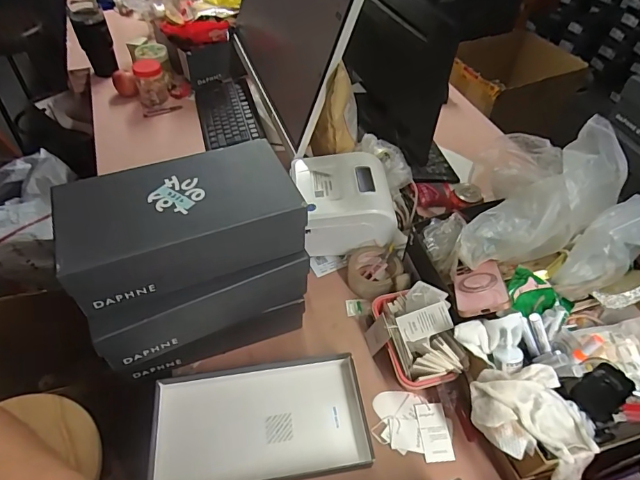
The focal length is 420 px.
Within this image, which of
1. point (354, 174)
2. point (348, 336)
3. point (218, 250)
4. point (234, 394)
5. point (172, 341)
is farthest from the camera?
point (354, 174)

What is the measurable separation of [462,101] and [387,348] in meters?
0.890

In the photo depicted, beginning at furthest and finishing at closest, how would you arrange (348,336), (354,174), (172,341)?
(354,174)
(348,336)
(172,341)

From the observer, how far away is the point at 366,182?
2.607 ft

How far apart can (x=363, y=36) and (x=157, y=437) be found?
0.882 metres

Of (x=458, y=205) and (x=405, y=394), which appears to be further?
(x=458, y=205)

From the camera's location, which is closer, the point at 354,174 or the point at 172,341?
the point at 172,341

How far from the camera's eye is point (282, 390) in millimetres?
668

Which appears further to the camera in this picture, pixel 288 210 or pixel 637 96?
pixel 637 96

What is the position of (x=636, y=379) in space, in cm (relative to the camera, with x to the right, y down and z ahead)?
(47.4, 20.9, 63.5)

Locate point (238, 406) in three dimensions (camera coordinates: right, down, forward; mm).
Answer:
(-125, 255, 648)

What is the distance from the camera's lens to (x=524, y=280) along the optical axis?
0.628 metres

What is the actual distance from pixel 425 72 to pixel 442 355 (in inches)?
29.30

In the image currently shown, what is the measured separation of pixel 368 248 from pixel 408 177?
0.215 meters

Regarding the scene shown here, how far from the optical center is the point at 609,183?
2.080 feet

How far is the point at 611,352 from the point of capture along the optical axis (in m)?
0.656

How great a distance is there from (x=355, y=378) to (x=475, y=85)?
1.470 meters

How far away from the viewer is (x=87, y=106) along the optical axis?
1.345 meters

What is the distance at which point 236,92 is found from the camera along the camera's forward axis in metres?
1.183

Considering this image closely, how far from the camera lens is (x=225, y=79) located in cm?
117.6

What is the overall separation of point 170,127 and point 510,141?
0.838 m

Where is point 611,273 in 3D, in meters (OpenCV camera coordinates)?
(0.430, 0.049, 0.625)

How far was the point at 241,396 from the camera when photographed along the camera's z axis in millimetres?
657
